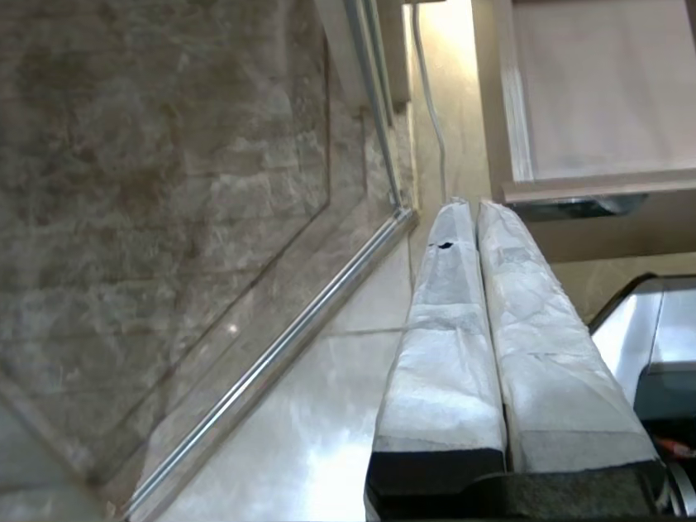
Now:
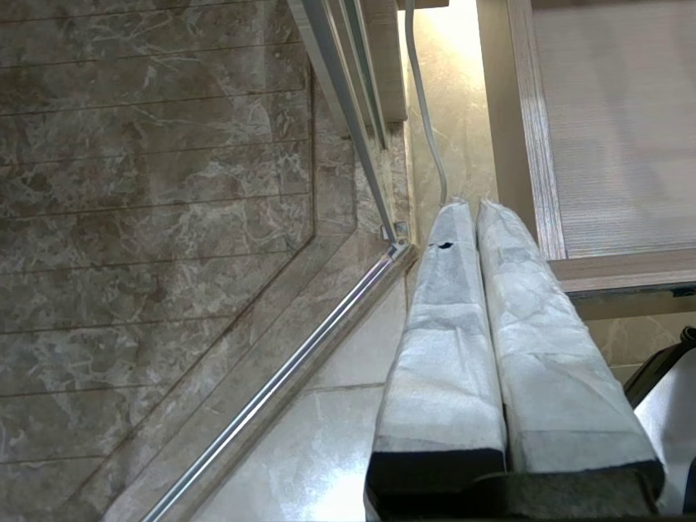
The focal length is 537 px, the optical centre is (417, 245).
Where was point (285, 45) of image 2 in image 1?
[302, 37]
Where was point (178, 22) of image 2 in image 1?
[208, 15]
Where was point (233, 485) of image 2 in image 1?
[260, 413]
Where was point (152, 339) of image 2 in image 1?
[188, 290]
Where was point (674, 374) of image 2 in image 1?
[630, 299]
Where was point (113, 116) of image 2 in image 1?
[151, 97]
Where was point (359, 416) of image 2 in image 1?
[367, 358]
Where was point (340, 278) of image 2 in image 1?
[352, 237]
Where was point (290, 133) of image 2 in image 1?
[307, 113]
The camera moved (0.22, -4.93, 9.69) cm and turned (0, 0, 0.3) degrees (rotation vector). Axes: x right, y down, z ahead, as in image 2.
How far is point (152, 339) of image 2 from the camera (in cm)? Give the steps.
Same point in image 1: (188, 290)
Lens distortion: small
With the camera's turn undone = (188, 290) rotated by (0, 0, -0.3) degrees = (188, 291)
Parallax in y = 291 − 339 = -48 px
Pixels from centre = 291 − 245 = 46 px
Depth = (focal length × move down − pixels from centre × move ahead) / parallax = (537 × (-4.93) − 46 × 9.69) / (-48) = (-2647.41 − 445.74) / (-48) = -3093.15 / (-48) = 64.4 cm
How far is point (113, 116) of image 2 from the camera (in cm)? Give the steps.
Same point in image 1: (151, 97)
Lens distortion: small
With the camera's turn undone = (151, 97) rotated by (0, 0, -0.3) degrees = (150, 98)
Parallax in x = 150 − 113 = 37 px
Pixels from centre = 150 − 417 = -267 px
Depth = (focal length × move right − pixels from centre × move ahead) / parallax = (537 × 0.22 − (-267) × 9.69) / 37 = (118.14 − (-2587.23)) / 37 = 2705.37 / 37 = 73.1 cm
